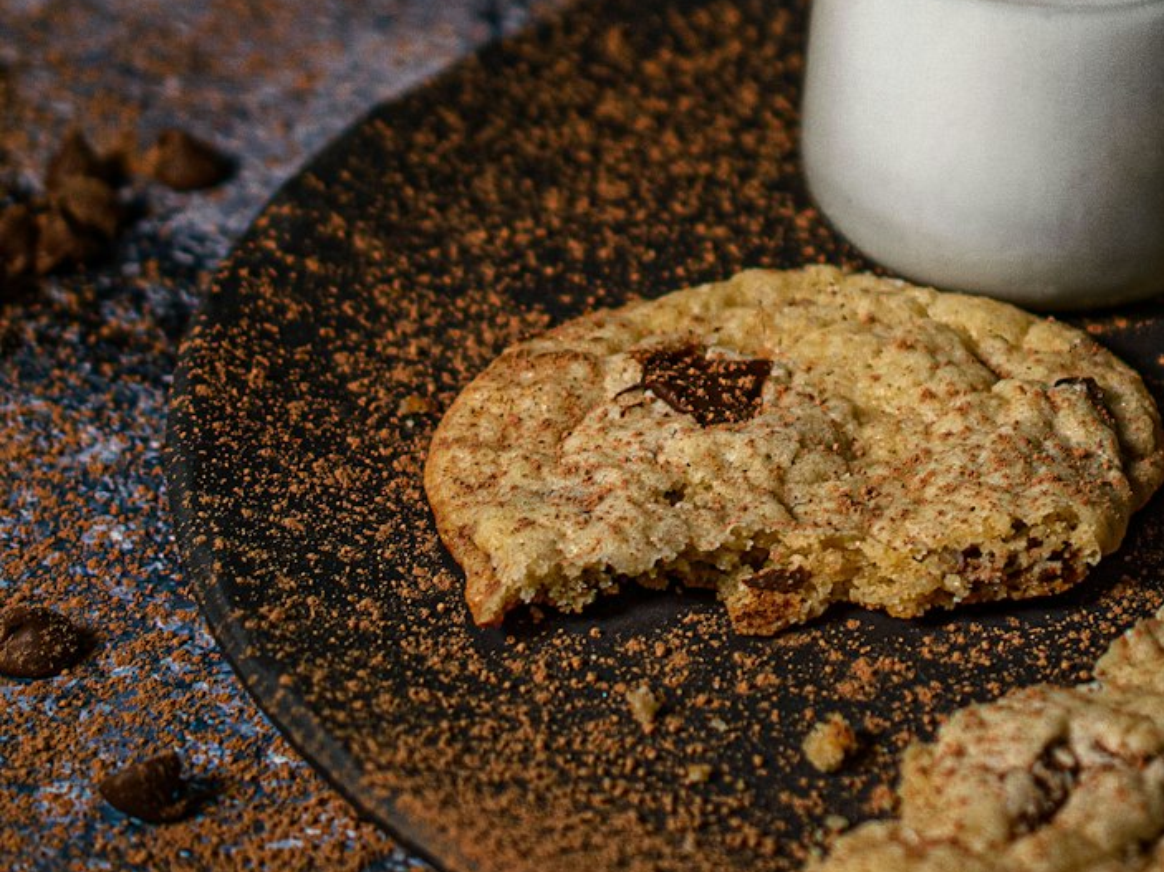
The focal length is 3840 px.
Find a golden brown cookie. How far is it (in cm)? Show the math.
Location: (795, 454)
Opposite edges: (424, 475), (1158, 439)
Size in the image = sqrt((1158 - 424)^2 + (475 - 439)^2) = 735 px
Actual size: about 9.6 cm
Distance = focal length * actual size / size in the image = 3840 * 9.6 / 735 = 50.2 cm
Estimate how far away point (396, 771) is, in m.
0.466
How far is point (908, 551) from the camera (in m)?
0.487
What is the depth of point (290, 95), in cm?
62.7
